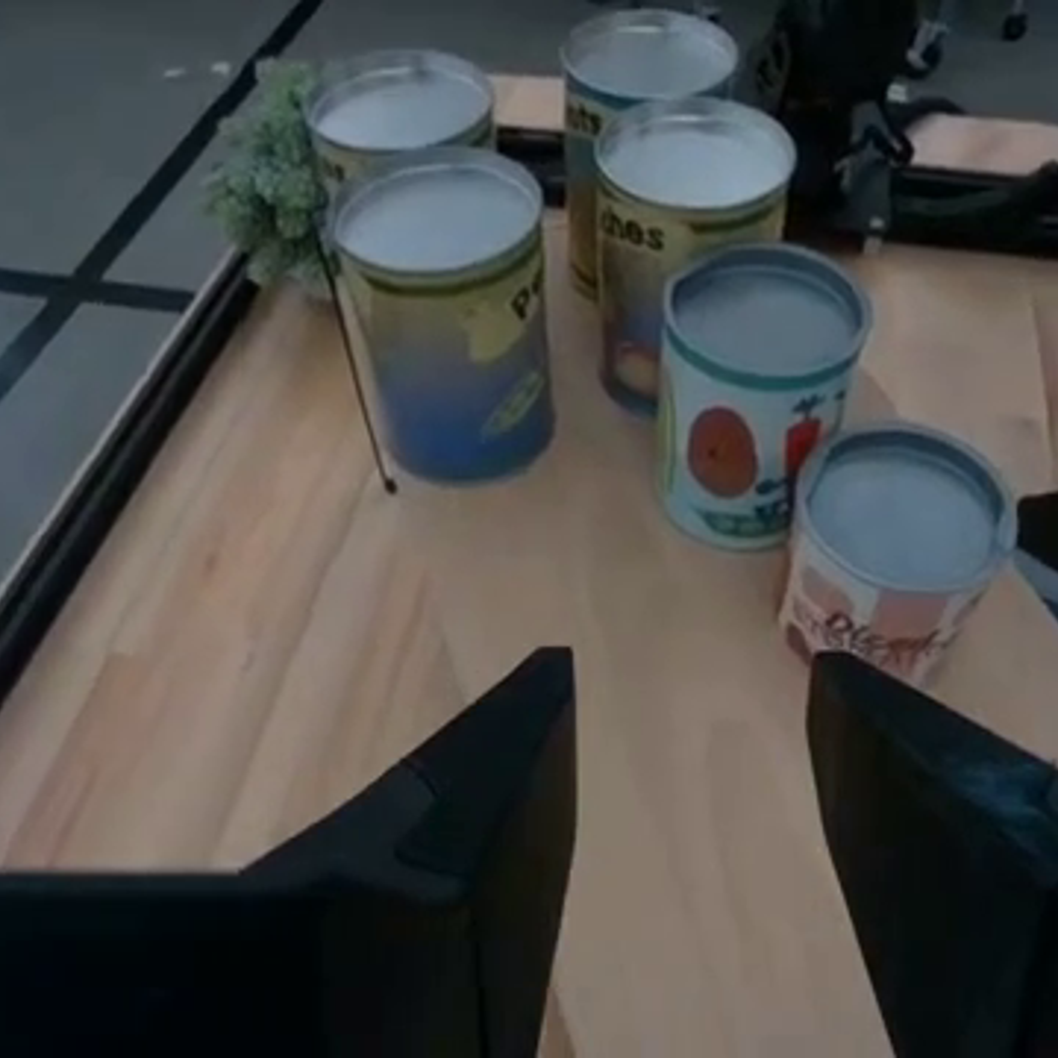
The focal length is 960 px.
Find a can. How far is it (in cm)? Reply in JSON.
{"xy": [436, 216], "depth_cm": 29.9}
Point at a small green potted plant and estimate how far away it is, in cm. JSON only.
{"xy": [268, 201], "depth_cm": 55.0}
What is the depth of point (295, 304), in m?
0.66
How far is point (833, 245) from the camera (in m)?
0.69
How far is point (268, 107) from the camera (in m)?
0.57
